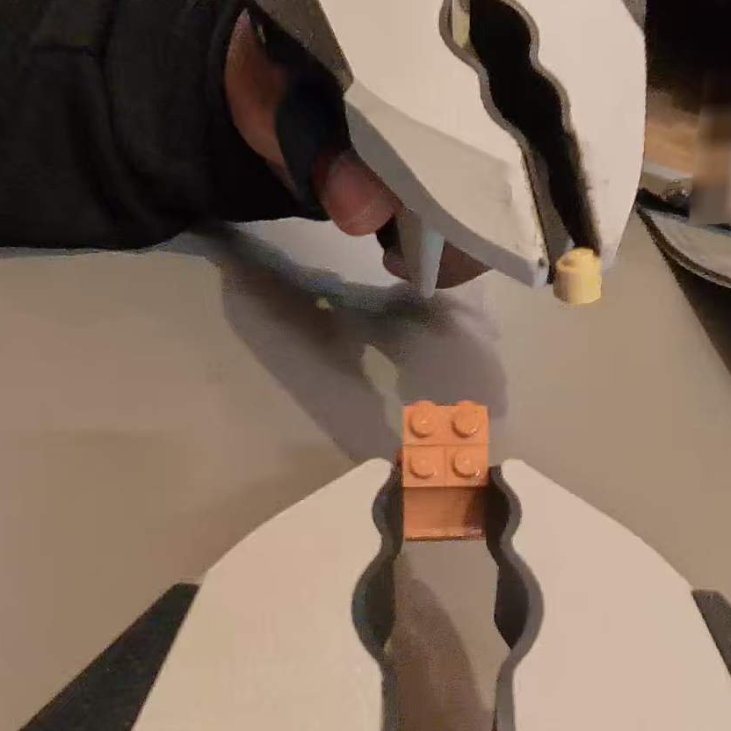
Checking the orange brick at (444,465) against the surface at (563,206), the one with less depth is the orange brick at (444,465).
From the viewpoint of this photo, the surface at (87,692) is 0.076 m away.
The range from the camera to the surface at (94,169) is 0.287 m.
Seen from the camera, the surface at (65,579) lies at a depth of 0.190 m.
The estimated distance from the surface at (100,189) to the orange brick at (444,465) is 0.209 m.
